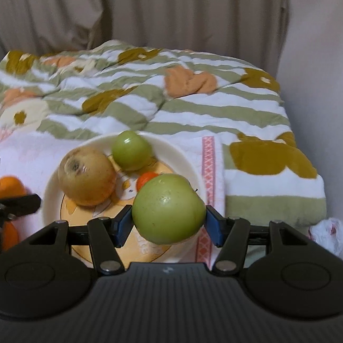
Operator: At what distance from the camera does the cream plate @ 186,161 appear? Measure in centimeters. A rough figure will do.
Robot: 24 cm
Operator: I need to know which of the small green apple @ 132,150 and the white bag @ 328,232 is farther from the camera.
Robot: the white bag
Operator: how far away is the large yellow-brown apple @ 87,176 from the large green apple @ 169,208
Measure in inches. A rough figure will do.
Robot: 5 in
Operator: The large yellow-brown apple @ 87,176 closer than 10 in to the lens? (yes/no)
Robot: yes
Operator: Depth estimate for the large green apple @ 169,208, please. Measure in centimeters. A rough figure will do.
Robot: 12 cm
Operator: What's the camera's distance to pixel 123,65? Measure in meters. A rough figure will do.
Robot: 0.89 m
